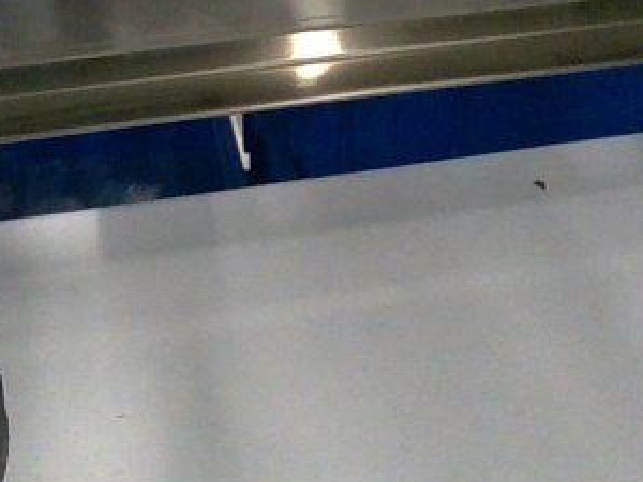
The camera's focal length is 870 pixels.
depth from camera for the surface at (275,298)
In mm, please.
Roughly 371 mm.

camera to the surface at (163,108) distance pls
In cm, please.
Roughly 32.1 cm.

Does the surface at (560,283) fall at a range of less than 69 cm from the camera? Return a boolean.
True

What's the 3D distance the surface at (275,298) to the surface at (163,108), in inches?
Roughly 3.9 in.

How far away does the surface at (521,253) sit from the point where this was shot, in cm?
Roughly 39.4 cm.

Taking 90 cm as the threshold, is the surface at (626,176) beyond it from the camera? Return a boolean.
False

